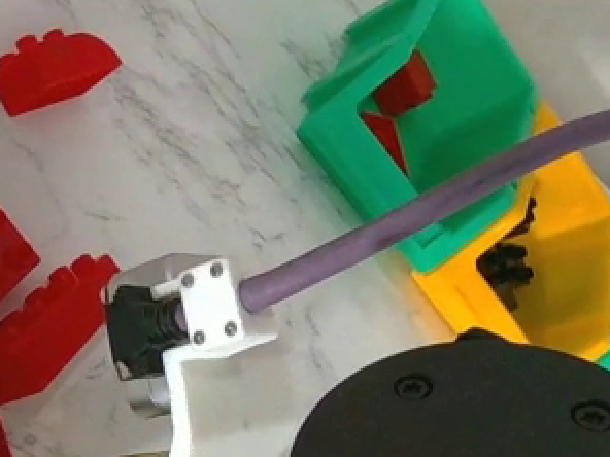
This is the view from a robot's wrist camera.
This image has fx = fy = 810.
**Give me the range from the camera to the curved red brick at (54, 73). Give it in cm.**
Around 32.3 cm

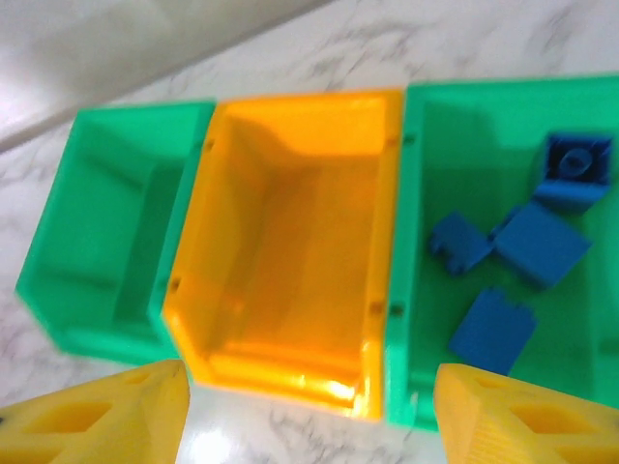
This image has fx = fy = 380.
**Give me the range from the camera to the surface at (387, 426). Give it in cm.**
Around 23.4 cm

